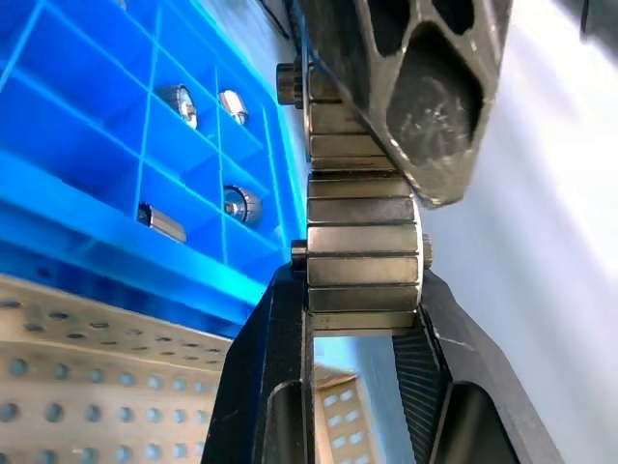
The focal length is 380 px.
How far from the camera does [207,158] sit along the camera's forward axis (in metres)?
0.240

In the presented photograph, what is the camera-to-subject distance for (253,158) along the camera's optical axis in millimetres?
306

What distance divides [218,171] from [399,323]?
0.586 feet

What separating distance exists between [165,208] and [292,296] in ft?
0.462

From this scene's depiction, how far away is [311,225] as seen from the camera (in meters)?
0.080

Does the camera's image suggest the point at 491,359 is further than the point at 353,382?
No

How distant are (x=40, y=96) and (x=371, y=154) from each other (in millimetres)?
130

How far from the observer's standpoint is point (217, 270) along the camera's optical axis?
6.39 inches

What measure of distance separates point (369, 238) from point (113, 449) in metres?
0.137

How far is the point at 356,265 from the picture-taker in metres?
0.077

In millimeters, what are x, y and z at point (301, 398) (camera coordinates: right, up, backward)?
(-1, -26, -61)

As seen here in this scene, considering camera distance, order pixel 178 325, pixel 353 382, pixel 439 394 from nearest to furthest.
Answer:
1. pixel 439 394
2. pixel 178 325
3. pixel 353 382

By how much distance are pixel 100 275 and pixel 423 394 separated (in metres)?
0.113

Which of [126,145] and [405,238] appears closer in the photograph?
[405,238]

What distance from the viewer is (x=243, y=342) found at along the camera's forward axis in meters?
0.069

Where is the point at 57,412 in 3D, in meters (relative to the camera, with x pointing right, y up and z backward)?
(-0.089, -0.064, -0.136)

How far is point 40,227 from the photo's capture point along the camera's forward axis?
0.108 m

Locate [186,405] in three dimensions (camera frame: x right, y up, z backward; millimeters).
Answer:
(-57, -82, -181)

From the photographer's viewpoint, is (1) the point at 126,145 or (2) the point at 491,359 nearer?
(2) the point at 491,359

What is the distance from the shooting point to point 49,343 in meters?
0.141

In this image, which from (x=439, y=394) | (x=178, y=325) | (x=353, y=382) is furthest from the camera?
(x=353, y=382)

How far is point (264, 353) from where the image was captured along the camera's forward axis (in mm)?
65

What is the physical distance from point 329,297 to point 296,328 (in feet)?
0.039
